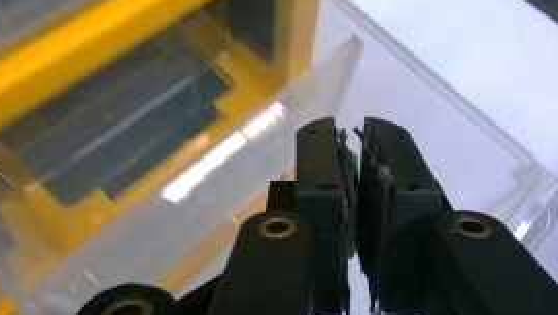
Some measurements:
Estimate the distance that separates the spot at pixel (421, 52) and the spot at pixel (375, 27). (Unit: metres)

about 0.274 m

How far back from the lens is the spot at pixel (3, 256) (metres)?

about 0.106 m

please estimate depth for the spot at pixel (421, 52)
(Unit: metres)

about 0.386 m

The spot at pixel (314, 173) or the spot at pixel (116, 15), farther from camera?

the spot at pixel (116, 15)

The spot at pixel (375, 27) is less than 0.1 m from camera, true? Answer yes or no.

no

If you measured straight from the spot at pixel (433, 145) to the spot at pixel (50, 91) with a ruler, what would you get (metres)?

about 0.115 m

